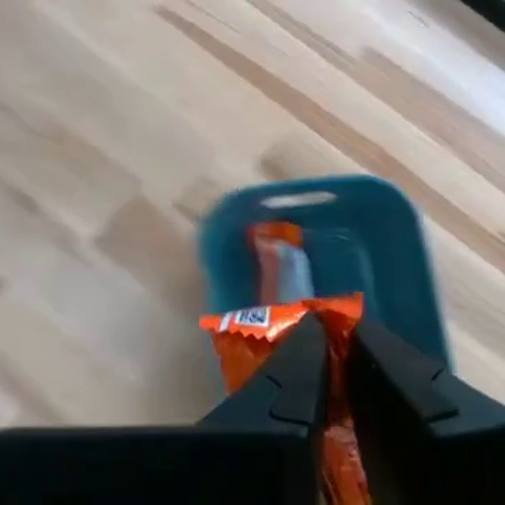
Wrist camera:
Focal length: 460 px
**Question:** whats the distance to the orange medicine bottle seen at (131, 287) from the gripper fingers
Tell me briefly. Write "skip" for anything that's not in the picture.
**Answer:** skip

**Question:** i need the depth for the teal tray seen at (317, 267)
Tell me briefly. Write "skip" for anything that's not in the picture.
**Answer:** Somewhere near 0.253 m.

